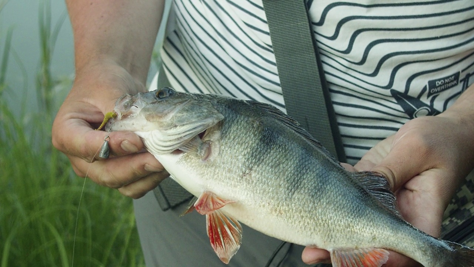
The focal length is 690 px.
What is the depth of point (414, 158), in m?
0.53
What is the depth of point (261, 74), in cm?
58.3
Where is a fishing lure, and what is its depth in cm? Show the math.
Location: (107, 138)
Edges: (103, 158), (109, 112)
Apparent size = sqrt((109 - 103)^2 + (158 - 112)^2) = 46 px
Physical size: about 3.3 cm
Depth = focal length * physical size / apparent size = 690 * 3.3 / 46 = 49.5 cm
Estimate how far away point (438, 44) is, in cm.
55.4
